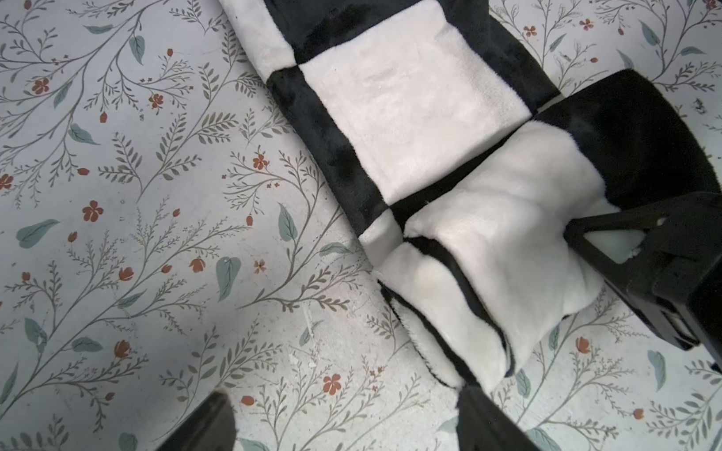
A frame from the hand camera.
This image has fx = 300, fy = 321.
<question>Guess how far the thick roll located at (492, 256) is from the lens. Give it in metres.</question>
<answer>About 0.187 m from the camera.</answer>
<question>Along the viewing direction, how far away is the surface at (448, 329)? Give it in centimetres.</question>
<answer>Maybe 17.1 cm.</answer>
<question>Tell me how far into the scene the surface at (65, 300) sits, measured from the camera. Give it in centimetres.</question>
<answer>Estimated at 21.1 cm.</answer>
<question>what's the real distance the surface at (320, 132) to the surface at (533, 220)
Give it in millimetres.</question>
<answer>It's about 167 mm.</answer>
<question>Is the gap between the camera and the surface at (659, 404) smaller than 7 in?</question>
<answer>Nope</answer>
